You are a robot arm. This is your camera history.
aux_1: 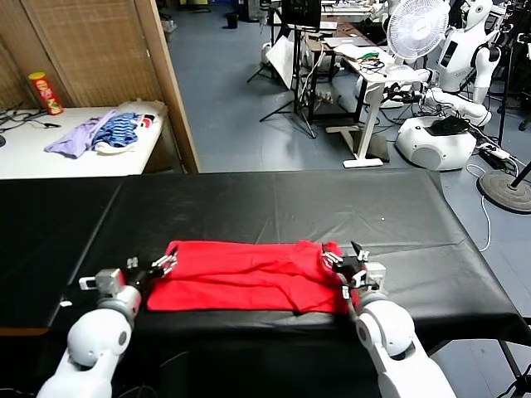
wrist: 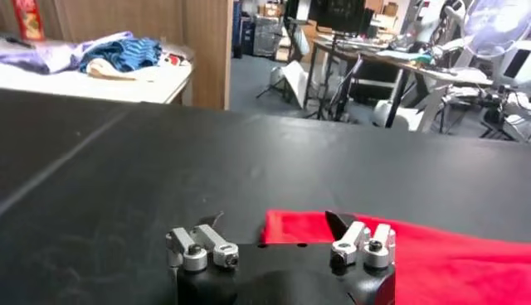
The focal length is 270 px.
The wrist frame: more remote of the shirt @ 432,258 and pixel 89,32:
pixel 89,32
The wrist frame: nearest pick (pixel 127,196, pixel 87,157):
pixel 127,196
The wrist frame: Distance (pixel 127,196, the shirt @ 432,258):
310 mm
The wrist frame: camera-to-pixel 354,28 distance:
1962 mm
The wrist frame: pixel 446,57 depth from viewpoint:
2272 mm
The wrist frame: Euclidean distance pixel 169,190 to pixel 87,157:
136 mm
